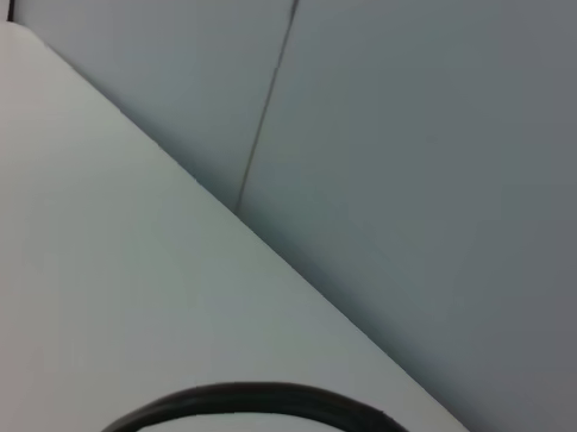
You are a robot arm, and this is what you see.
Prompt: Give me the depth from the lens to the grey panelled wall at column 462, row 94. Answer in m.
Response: 0.411

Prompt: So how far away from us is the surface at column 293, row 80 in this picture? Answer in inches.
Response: 20.0

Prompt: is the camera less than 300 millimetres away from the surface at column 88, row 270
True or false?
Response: False.

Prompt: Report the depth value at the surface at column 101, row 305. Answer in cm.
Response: 41.7

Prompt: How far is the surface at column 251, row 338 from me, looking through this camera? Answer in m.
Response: 0.433

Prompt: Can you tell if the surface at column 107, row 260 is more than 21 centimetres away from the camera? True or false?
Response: True.

